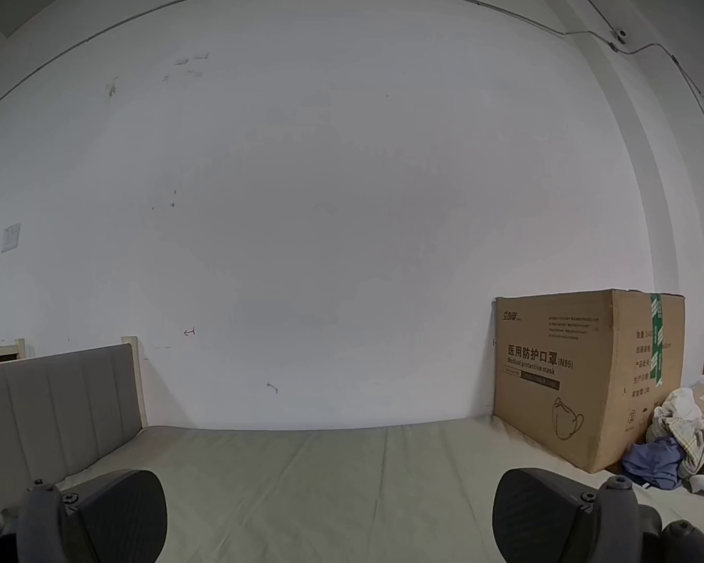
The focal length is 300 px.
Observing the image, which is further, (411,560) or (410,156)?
(410,156)

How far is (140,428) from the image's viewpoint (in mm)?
896

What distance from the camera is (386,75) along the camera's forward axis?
4.158ft

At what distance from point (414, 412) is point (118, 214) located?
1.572 m

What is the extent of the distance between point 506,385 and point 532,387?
176 mm

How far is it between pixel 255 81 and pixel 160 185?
0.671 metres

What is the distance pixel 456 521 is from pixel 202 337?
1.053 m

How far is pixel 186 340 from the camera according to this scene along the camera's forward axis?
104.6 cm

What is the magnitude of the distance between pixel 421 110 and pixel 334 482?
1.510m

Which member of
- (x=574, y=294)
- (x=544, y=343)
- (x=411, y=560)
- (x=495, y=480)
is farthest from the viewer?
(x=544, y=343)

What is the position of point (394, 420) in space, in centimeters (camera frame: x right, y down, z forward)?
(17.9, 54.6, 108.6)

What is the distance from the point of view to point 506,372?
1059mm

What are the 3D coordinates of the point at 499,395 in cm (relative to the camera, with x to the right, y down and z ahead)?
(62.7, 45.4, 108.9)

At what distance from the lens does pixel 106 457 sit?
61.5 cm

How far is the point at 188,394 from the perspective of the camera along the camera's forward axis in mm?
1017

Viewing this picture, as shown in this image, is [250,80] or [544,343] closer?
[544,343]

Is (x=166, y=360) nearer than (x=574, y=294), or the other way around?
(x=574, y=294)

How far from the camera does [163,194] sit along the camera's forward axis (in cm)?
110.4

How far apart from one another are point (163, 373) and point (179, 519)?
73.9 cm

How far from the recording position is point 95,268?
1.032 meters

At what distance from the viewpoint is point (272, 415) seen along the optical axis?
1.042 m

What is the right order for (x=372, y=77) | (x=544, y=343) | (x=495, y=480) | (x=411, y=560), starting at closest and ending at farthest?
(x=411, y=560), (x=495, y=480), (x=544, y=343), (x=372, y=77)

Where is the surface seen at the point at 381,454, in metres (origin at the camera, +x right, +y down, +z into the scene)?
(0.098, 0.524, 0.802)
